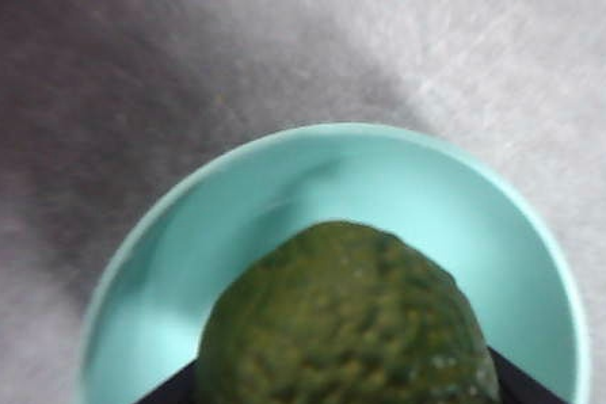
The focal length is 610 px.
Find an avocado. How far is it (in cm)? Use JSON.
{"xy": [347, 392], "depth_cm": 8.1}
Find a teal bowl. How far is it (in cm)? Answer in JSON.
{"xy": [408, 183], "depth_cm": 17.1}
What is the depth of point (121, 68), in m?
0.181
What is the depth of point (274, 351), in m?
0.086
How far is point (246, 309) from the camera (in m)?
0.094
